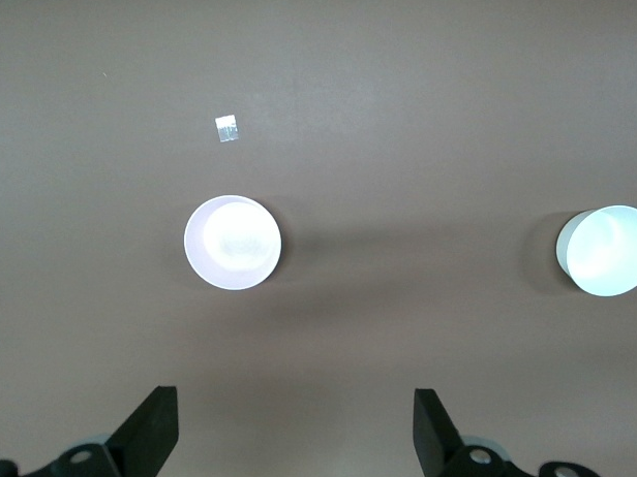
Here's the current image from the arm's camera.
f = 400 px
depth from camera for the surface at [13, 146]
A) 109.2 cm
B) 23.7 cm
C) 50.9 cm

C

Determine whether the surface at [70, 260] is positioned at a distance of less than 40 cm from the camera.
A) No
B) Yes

A

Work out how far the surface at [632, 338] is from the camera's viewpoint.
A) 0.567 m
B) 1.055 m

A

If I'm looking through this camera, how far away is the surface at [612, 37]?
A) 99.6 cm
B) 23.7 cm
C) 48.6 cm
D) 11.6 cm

C

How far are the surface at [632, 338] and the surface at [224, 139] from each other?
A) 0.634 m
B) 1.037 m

A

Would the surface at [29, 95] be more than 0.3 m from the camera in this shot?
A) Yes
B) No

A

